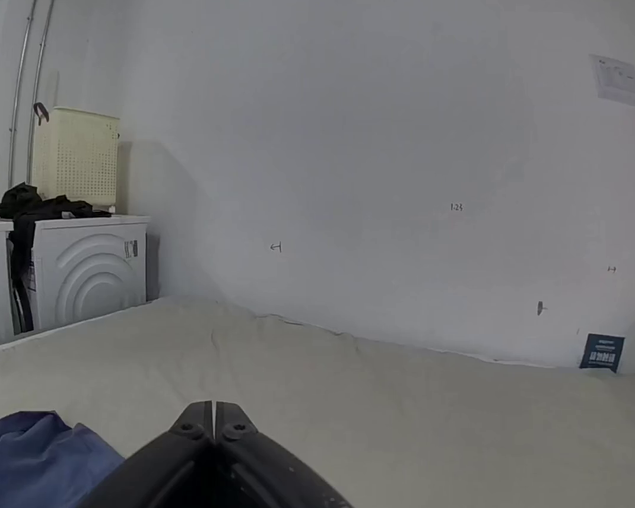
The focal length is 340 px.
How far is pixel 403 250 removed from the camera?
1.14 meters

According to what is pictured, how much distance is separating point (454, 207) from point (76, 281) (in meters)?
1.35

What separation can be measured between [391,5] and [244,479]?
1416 mm

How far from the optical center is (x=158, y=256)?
1508 millimetres

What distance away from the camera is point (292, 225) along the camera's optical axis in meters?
1.26

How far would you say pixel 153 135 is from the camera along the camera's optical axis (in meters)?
1.46

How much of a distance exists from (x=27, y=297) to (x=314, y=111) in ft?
4.12

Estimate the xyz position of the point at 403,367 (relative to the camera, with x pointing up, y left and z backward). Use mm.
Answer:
(-306, -252, -904)

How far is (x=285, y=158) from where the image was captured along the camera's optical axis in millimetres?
1250

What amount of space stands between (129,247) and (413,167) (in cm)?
115.1

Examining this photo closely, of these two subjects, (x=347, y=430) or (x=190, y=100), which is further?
(x=190, y=100)

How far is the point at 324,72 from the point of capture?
1.16m

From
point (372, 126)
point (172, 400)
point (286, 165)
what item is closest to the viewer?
point (172, 400)

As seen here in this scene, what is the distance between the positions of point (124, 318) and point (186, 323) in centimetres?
20.7

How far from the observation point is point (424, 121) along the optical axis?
3.529ft

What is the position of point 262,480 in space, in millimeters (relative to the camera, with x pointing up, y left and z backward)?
(-51, 9, -65)

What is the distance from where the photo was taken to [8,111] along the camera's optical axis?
3.939ft

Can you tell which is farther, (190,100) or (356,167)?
(190,100)

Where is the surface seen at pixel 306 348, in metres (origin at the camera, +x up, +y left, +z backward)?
(-0.274, 0.025, -0.964)

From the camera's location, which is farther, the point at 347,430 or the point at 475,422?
the point at 475,422

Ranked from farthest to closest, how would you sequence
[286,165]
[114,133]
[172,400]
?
1. [114,133]
2. [286,165]
3. [172,400]

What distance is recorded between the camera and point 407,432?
1.941ft

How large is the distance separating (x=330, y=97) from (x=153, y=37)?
1087mm
